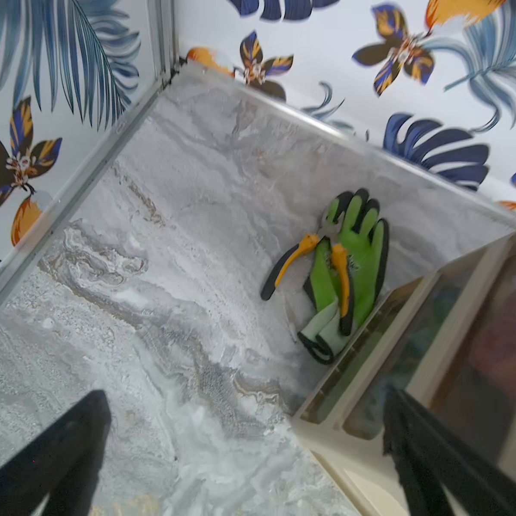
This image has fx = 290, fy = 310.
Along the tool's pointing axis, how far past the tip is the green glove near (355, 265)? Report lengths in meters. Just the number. 0.267
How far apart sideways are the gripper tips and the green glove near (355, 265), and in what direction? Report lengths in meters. right: 0.142
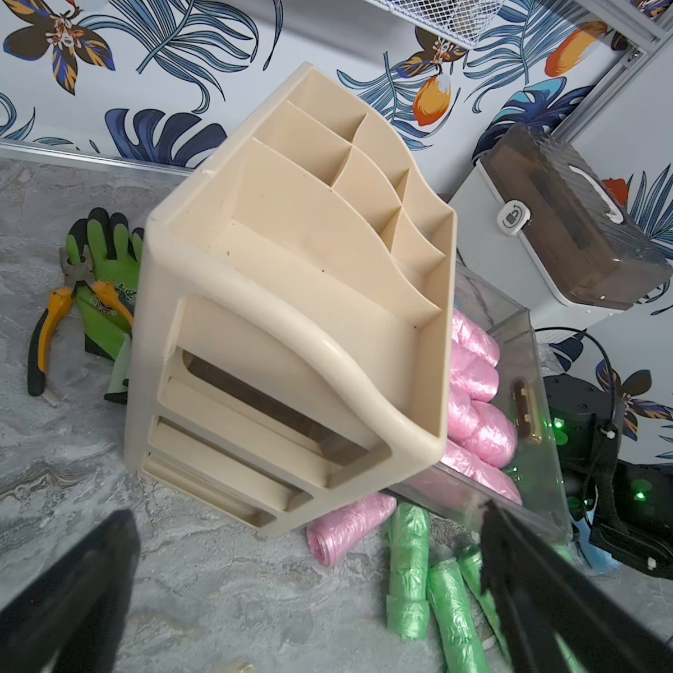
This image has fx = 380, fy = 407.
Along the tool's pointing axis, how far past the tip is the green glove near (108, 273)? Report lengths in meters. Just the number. 0.333
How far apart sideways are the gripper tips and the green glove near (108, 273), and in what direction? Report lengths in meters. left: 0.227
